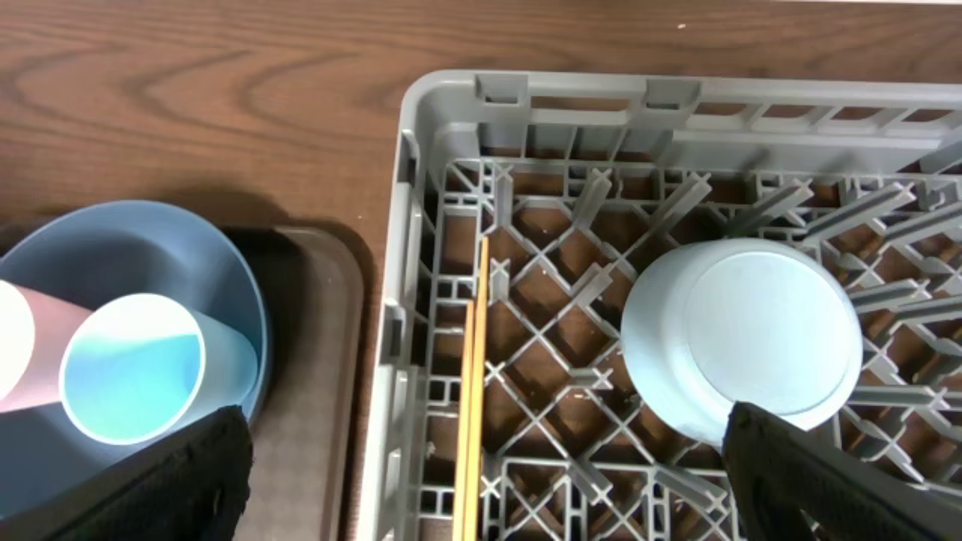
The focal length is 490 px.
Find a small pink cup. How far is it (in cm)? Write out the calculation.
Location: (41, 320)
Edge pixels: (45, 295), (45, 403)
Apparent size = 403 - 295 = 108 px
Physical size ≈ 6.2 cm
Depth = focal length * physical size / apparent size = 490 * 6.2 / 108 = 28.1 cm
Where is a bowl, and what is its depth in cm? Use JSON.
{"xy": [122, 248], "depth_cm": 34.6}
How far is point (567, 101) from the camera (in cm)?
30.4
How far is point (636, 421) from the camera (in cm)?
31.2
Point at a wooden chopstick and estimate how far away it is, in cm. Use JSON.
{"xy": [469, 320], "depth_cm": 31.8}
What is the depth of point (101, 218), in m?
0.324
